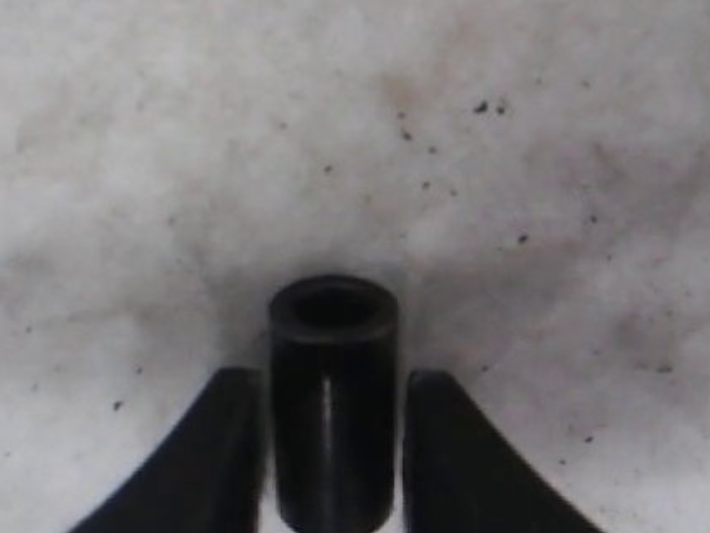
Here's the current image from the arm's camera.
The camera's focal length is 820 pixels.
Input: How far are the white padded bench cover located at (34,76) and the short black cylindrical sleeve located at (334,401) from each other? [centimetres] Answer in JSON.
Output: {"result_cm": 5.7}
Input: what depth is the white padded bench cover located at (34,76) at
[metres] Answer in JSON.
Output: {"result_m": 0.102}
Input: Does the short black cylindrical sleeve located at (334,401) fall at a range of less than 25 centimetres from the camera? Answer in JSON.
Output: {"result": true}
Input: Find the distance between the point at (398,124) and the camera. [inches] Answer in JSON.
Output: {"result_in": 4.3}
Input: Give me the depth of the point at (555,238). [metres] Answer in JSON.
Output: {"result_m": 0.120}
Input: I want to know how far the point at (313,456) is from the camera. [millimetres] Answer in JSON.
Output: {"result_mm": 112}
